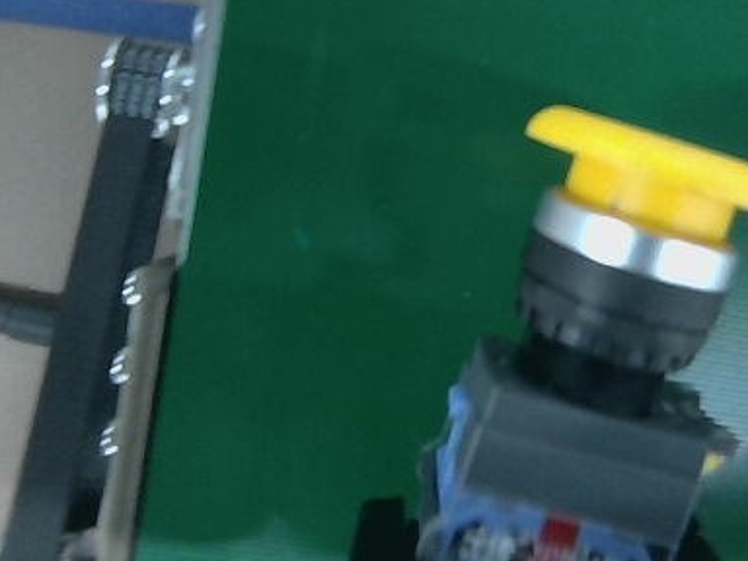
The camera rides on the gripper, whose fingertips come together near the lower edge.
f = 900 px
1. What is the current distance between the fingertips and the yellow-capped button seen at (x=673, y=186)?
around 0.076 meters
